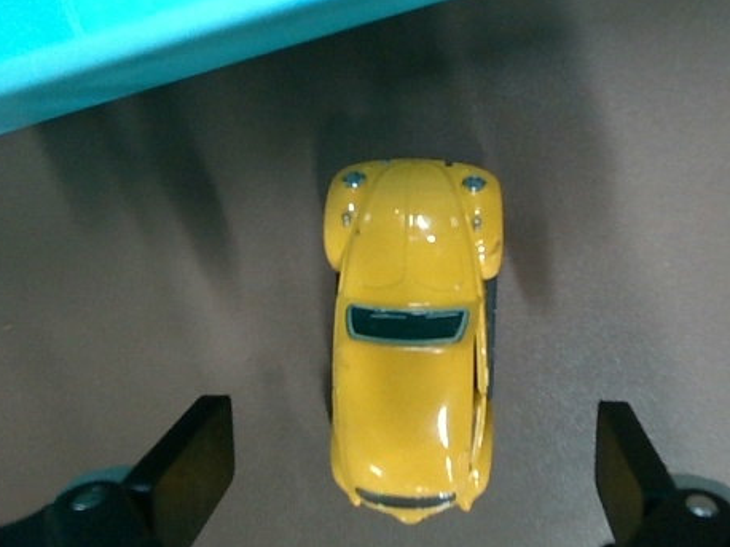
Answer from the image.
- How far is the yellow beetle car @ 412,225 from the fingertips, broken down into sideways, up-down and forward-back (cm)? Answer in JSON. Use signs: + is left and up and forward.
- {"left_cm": 0.0, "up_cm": 5.7, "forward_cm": -0.2}
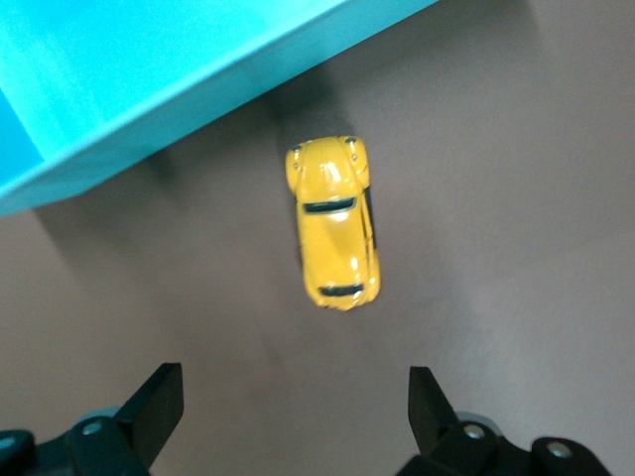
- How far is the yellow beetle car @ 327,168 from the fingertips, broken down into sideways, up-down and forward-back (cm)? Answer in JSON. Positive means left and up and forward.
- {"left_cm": -1.4, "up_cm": 9.9, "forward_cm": 6.0}
